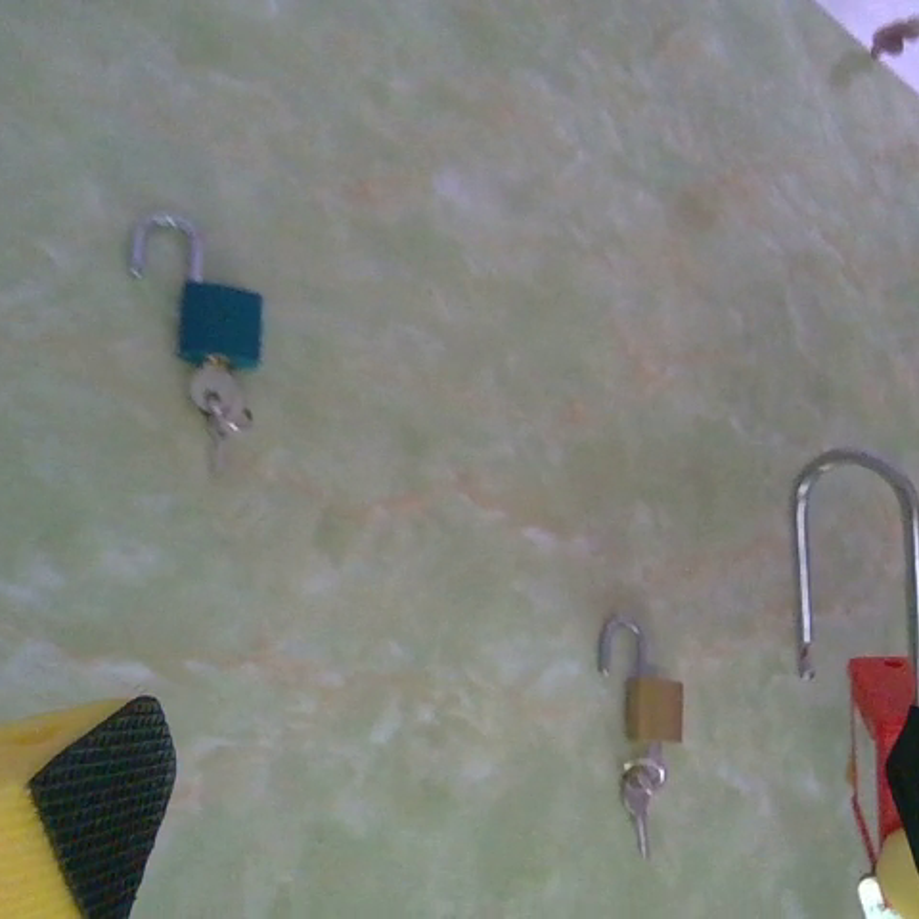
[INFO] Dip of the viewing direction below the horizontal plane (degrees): 57
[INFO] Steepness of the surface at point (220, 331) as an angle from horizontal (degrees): 2
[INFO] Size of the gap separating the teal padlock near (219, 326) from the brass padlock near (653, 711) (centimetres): 16
